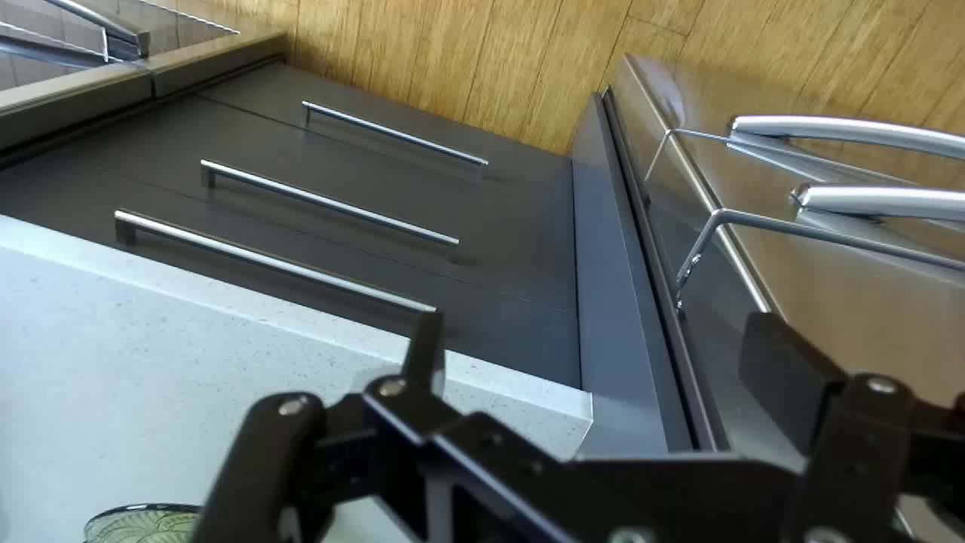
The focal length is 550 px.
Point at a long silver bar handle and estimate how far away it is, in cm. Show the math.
Location: (132, 221)
Opposite edges: (115, 224), (408, 298)
Apparent span = sqrt((408 - 115)^2 + (298 - 224)^2) = 302 px
True span: about 30.3 cm
Distance from the camera = focal length * true span / apparent span = 550 * 30.3 / 302 = 55.2 cm
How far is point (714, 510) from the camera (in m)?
0.085
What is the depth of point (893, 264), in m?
0.444
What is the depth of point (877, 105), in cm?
119.2
